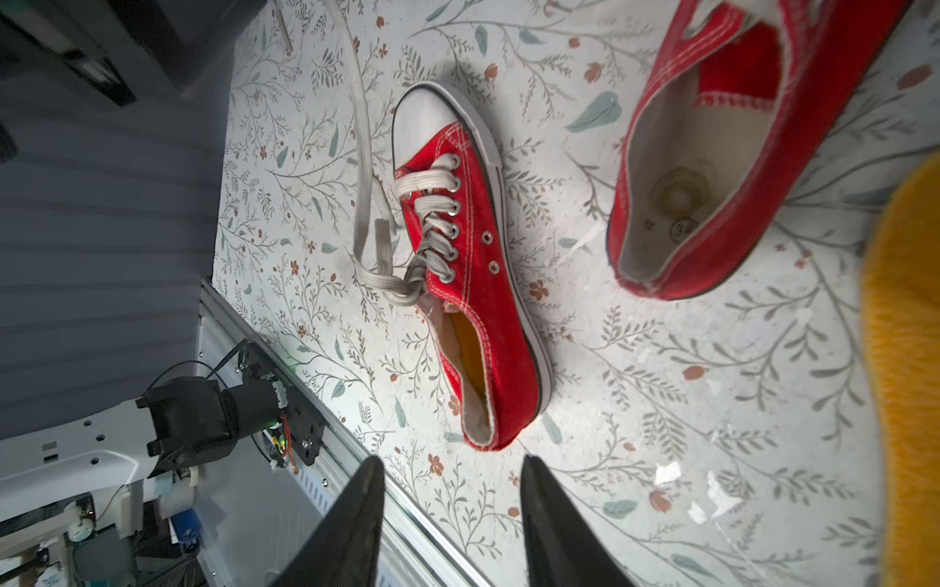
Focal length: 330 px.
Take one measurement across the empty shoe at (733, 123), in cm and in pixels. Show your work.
Physical size ~ 7.4 cm
Edges: (651, 71), (804, 168)
Apparent size = sqrt((804 - 651)**2 + (168 - 71)**2) = 181 px
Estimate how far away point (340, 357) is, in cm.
38.3
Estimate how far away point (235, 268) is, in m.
0.530
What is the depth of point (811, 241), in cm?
16.1
